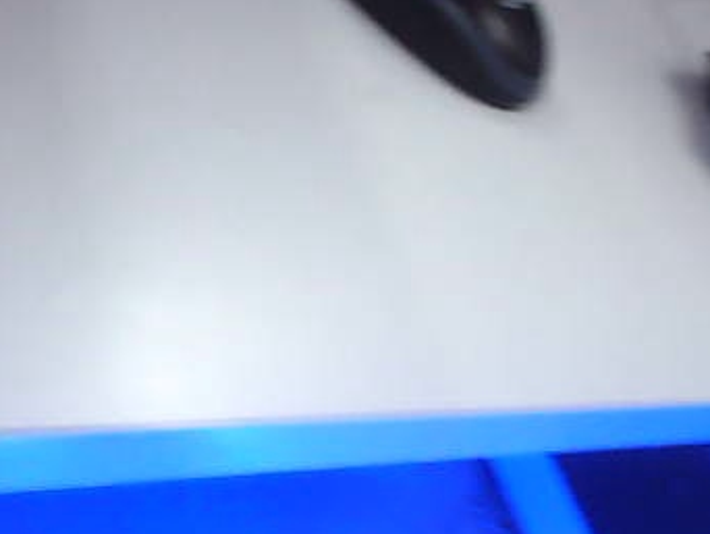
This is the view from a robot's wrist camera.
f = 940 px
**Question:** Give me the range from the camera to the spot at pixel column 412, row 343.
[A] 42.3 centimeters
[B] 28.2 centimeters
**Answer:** [B] 28.2 centimeters

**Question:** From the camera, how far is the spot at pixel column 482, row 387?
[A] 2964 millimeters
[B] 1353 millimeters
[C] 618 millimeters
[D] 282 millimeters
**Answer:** [D] 282 millimeters

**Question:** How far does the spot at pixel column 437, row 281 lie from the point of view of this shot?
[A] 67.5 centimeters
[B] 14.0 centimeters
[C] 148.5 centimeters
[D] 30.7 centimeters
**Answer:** [D] 30.7 centimeters

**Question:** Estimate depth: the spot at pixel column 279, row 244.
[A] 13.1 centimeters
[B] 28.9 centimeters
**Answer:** [B] 28.9 centimeters

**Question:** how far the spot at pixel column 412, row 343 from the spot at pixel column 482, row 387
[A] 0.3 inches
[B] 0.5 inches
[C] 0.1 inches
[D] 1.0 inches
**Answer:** [D] 1.0 inches

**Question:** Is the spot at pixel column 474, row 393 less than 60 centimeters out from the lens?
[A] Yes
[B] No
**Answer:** [A] Yes

